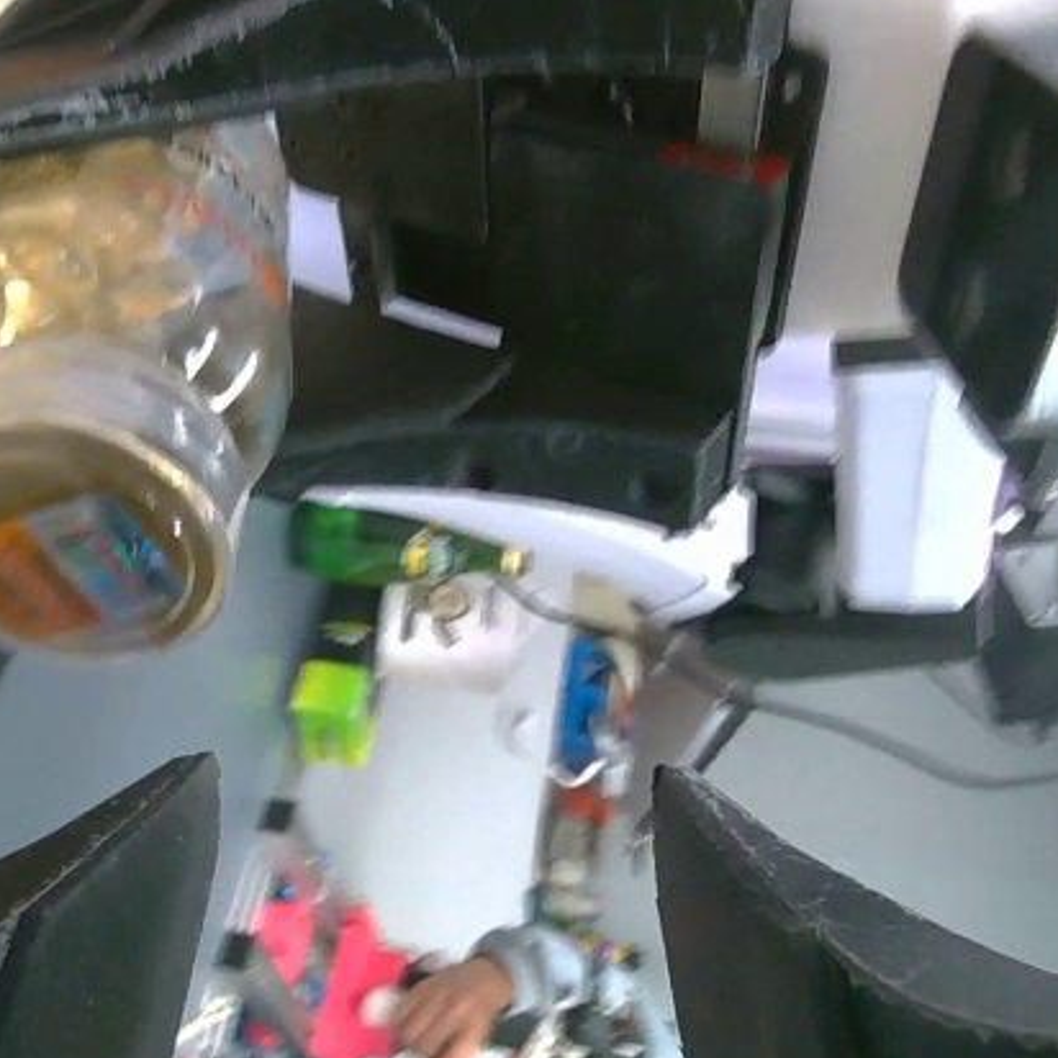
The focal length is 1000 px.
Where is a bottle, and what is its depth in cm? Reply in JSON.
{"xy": [96, 335], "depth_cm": 11.7}
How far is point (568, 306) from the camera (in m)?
0.177
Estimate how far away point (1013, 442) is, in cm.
13.9
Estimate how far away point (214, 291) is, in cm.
13.0
